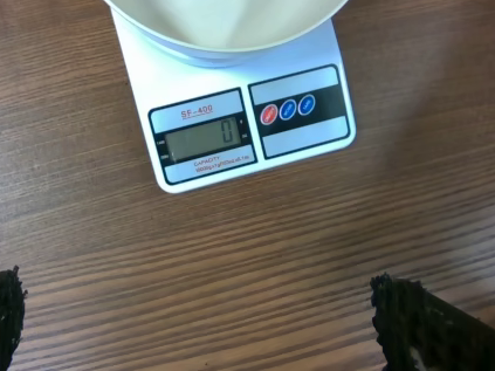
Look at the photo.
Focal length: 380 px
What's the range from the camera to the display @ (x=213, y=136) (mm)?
about 271 millimetres
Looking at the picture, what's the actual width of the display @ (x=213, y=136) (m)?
about 0.020 metres
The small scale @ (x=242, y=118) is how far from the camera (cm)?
about 27.2 centimetres
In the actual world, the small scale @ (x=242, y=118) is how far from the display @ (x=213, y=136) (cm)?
about 2.4 centimetres
